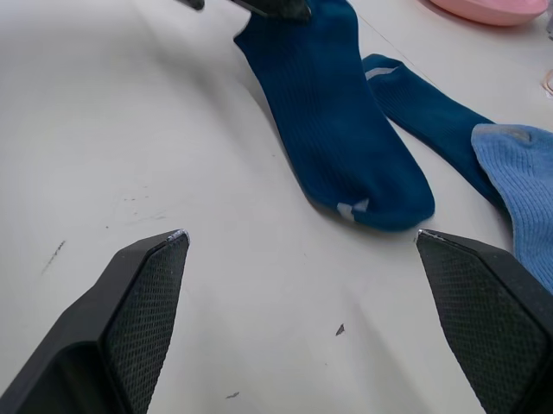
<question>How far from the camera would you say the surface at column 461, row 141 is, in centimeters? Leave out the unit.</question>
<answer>27.5</answer>
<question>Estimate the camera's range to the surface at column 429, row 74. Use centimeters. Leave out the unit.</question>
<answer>33.9</answer>
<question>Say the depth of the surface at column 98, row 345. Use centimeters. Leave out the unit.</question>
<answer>5.6</answer>
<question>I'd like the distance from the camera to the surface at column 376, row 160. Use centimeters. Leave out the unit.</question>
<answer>23.0</answer>
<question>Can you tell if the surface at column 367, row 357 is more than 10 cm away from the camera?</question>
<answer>Yes.</answer>
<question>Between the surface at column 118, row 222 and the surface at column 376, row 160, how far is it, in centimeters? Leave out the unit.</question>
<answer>16.6</answer>
